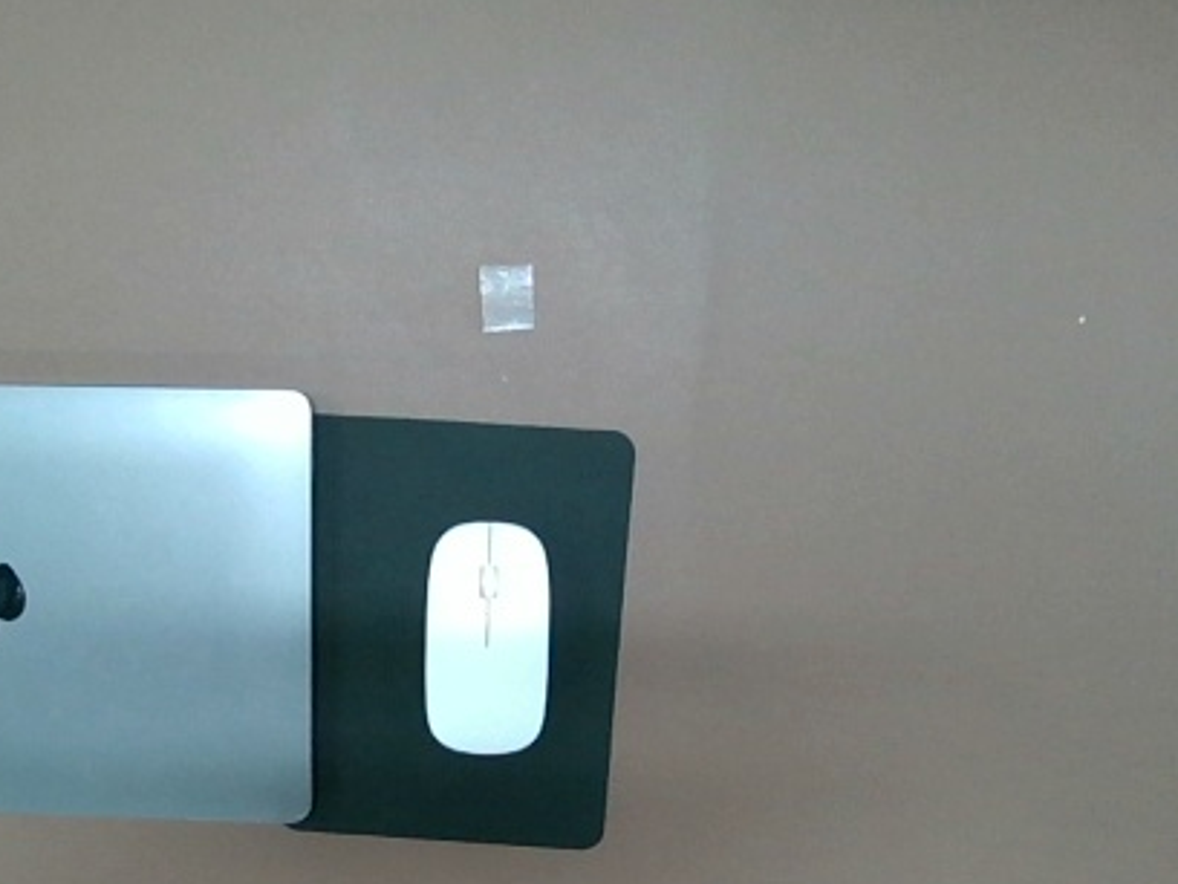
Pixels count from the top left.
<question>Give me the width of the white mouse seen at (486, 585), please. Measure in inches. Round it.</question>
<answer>around 2 inches</answer>
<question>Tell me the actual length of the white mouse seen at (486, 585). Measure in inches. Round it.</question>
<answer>around 4 inches</answer>
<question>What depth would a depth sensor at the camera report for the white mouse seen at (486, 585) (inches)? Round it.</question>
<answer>around 21 inches</answer>
